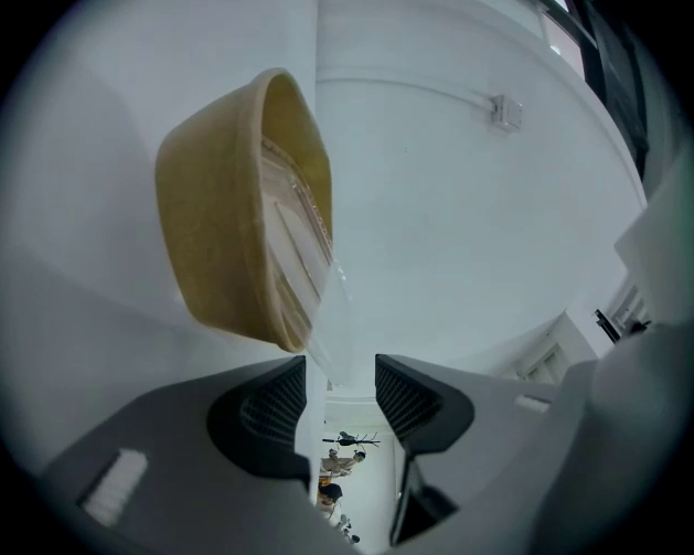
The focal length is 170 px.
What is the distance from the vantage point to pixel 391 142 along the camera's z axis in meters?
0.335

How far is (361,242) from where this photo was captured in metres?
0.491

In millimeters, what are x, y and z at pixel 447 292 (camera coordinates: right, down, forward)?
(396, 61, 598)

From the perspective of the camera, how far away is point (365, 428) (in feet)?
9.817

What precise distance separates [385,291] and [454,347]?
2.097 feet

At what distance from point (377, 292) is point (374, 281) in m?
0.054

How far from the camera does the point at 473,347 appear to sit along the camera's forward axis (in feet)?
2.757

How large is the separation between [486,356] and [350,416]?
2.542 metres

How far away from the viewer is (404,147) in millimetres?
338

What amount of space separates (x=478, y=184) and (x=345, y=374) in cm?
120.6

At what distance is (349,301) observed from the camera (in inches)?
24.79

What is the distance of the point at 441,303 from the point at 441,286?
10.0 cm

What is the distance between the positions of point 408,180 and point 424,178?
0.142ft

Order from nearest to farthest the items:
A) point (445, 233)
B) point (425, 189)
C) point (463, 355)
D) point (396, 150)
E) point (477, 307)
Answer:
point (396, 150) → point (425, 189) → point (445, 233) → point (477, 307) → point (463, 355)

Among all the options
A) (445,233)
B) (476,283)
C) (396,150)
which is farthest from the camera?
(476,283)

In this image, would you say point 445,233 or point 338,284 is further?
point 338,284

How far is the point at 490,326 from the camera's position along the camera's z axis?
724 millimetres

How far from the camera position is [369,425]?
2872 millimetres

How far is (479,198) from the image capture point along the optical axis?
0.389 meters

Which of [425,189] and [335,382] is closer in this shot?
[425,189]

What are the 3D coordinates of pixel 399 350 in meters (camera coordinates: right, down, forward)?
(0.287, 0.397, 0.841)

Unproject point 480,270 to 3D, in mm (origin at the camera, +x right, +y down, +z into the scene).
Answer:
(504, -25, 531)

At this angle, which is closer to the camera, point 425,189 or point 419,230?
point 425,189
